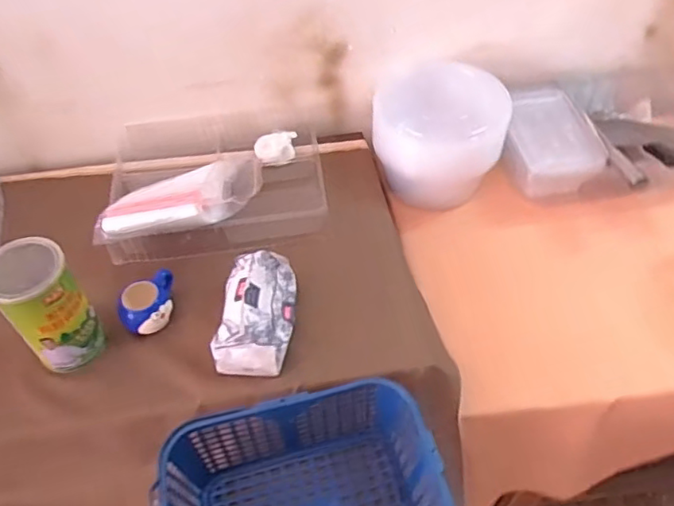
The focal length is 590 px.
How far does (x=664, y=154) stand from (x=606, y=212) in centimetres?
12.7

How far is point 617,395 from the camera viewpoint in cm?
91.3

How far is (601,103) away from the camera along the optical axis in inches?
49.49

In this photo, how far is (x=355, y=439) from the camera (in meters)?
0.856

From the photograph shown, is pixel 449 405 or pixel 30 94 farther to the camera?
pixel 30 94

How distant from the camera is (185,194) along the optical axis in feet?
3.055

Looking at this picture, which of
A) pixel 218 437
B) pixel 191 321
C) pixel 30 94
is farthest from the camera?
pixel 30 94

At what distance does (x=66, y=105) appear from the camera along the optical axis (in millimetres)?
1082

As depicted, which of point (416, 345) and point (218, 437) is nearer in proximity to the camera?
point (218, 437)

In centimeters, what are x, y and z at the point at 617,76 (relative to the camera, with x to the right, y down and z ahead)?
(57.7, -36.3, 122.8)

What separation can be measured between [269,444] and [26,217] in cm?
64.7

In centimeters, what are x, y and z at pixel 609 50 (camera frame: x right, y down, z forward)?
(53.6, -39.8, 117.3)

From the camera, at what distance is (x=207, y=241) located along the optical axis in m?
1.005

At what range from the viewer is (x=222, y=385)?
85.4 centimetres

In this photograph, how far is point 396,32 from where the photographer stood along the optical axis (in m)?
1.052

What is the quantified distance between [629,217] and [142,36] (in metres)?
0.911

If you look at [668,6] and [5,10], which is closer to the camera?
[5,10]

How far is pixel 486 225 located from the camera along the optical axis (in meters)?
1.019

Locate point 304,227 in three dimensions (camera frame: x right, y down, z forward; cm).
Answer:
(-5.3, -4.0, 94.7)

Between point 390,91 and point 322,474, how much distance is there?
64.1cm

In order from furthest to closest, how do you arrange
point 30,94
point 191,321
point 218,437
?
point 30,94, point 191,321, point 218,437

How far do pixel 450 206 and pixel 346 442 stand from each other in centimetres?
45.7

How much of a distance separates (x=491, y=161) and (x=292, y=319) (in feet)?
1.573
